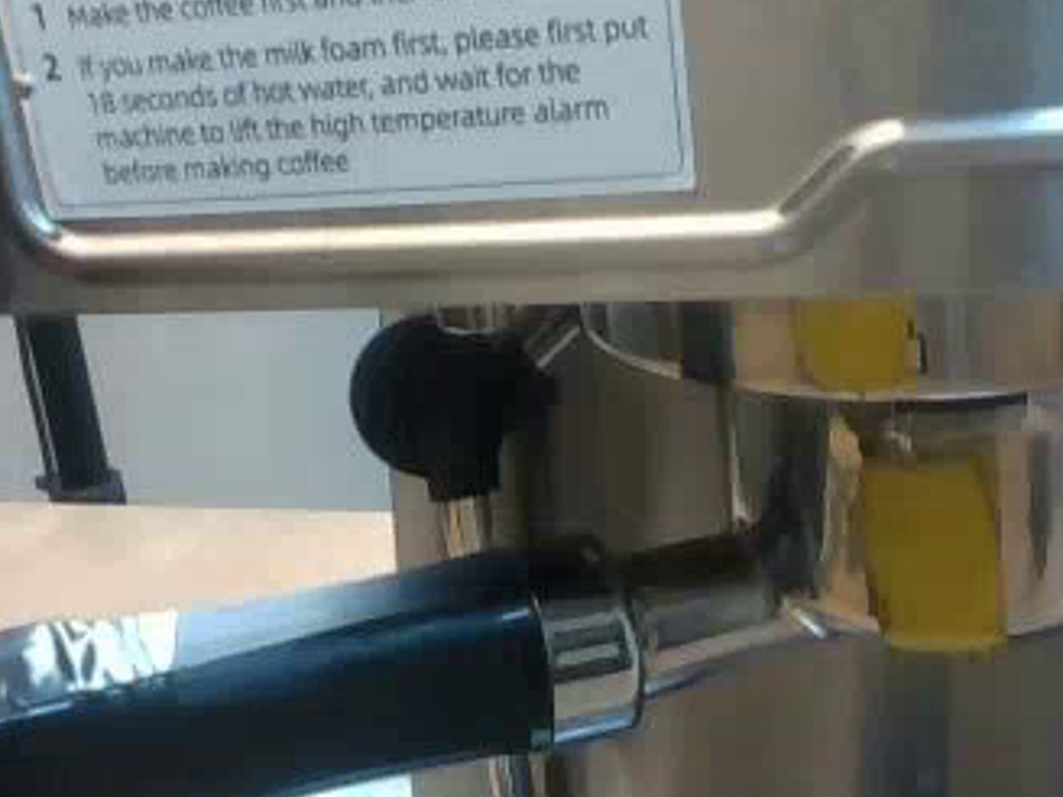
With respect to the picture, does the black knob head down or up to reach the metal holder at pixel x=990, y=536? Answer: down
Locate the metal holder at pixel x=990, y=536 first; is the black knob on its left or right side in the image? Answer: left
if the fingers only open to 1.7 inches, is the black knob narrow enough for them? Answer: Yes
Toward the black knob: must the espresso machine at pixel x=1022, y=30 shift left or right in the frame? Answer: left
